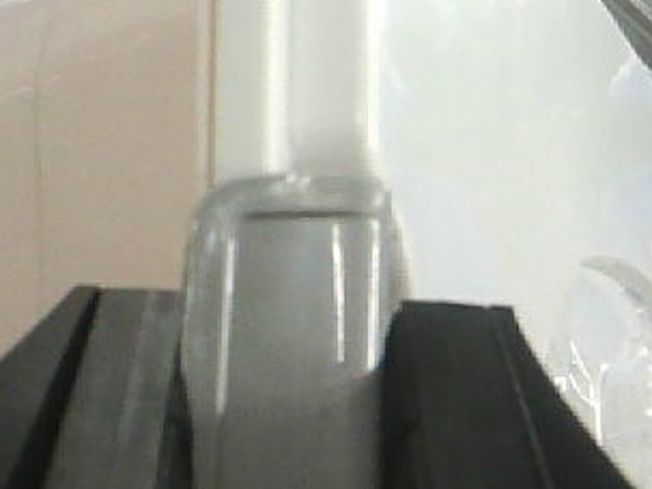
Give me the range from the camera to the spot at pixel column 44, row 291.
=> 18 centimeters
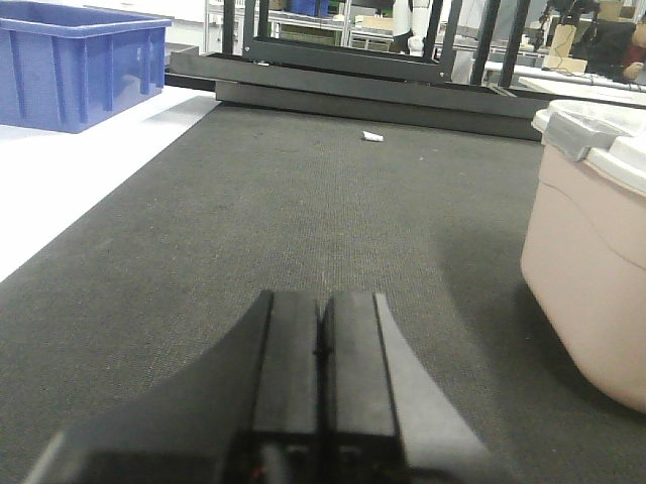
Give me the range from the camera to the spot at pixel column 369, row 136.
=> 87 centimeters
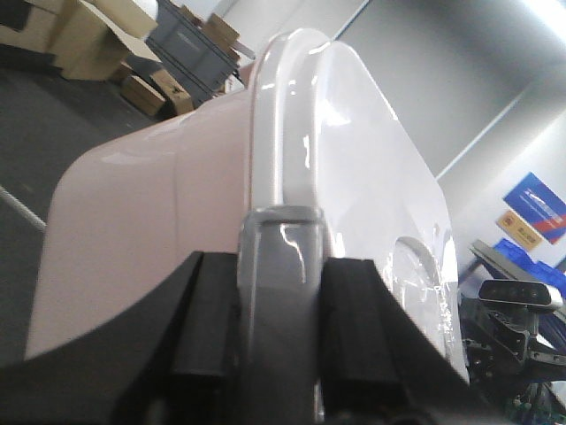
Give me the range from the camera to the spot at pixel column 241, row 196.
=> 14 centimeters
